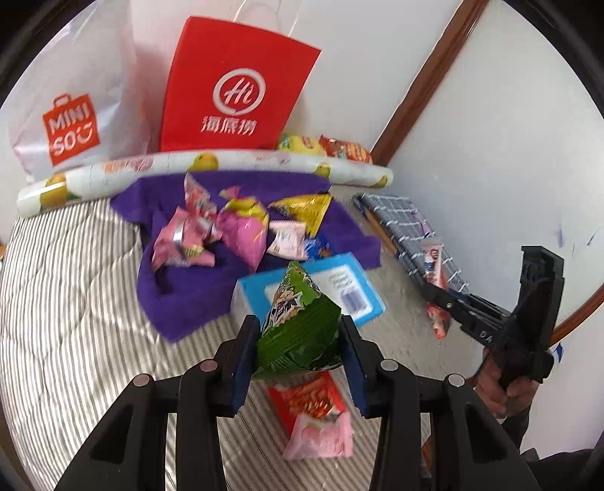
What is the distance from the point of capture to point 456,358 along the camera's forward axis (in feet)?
1.150

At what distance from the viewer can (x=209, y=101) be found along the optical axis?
27.8 centimetres

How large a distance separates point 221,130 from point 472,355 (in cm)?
67.5

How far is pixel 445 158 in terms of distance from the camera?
0.576 metres

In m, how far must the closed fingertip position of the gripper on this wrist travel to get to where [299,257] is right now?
0.175

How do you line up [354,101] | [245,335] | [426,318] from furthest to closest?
[354,101] > [426,318] > [245,335]

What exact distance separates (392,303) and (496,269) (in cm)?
47.8

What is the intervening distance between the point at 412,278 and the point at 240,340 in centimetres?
42.6

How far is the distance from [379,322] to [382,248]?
179 mm

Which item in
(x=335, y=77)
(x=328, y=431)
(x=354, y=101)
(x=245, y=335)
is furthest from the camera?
(x=354, y=101)

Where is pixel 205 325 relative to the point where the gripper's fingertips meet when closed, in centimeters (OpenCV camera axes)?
(-9.8, 3.1, 9.5)

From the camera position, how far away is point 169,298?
18.8cm

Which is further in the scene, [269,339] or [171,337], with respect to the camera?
[171,337]

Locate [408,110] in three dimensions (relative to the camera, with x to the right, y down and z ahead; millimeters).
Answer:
(369, -509, 588)

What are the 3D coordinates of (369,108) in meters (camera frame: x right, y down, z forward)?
(0.222, -0.478, 0.577)

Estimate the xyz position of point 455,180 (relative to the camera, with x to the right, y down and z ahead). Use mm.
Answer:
(495, -258, 571)

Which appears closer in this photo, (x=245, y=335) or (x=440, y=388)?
(x=440, y=388)

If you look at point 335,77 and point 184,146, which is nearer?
point 184,146

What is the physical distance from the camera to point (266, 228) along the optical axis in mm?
251

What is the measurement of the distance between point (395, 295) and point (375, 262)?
0.229 feet

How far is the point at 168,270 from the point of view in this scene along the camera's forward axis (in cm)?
23.5

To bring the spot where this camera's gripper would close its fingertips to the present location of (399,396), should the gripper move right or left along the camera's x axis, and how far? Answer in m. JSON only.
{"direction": "right", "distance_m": 0.030}

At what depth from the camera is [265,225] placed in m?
0.252

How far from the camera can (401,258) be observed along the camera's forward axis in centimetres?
44.2

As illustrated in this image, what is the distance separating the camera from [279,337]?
0.300ft

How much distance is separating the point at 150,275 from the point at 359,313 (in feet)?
0.720

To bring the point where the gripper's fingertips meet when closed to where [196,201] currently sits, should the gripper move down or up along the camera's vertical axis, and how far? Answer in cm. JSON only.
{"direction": "up", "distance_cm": 11.2}
